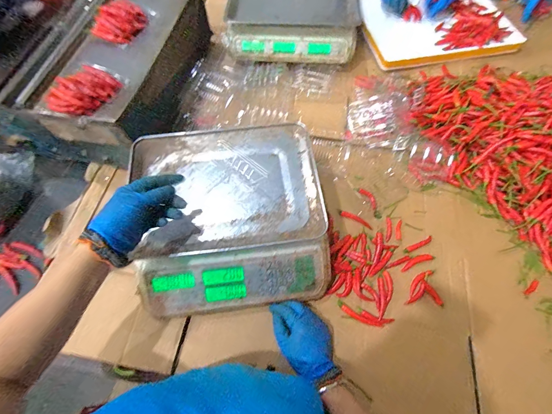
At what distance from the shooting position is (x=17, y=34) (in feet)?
2.688

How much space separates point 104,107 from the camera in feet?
1.652

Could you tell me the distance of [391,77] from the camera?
722 millimetres

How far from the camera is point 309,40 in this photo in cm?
73.9

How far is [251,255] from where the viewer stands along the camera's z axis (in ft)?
1.561

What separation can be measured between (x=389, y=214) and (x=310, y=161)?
21.3cm

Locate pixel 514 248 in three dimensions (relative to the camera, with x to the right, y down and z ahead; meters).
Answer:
(0.472, 0.082, 0.565)

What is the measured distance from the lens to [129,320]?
1.653 feet

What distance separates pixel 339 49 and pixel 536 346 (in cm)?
73.6

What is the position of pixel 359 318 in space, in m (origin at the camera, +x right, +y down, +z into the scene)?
(0.149, 0.199, 0.509)

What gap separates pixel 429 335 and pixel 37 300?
0.576 metres

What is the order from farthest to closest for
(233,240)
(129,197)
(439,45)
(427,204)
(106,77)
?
(439,45)
(427,204)
(106,77)
(233,240)
(129,197)

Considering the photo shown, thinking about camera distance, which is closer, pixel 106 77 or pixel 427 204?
pixel 106 77

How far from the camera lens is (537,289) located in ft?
1.734

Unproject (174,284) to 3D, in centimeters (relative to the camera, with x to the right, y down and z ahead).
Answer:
(-17.2, 13.2, 48.5)

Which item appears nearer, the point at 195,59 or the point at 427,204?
the point at 427,204

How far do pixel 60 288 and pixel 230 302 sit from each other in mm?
246

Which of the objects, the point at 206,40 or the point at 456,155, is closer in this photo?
the point at 456,155

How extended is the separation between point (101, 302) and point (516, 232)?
809 mm

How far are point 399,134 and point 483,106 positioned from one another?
191mm

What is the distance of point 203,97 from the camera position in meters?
0.706

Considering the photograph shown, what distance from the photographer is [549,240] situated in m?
0.554

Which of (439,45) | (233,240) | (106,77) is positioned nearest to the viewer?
(233,240)
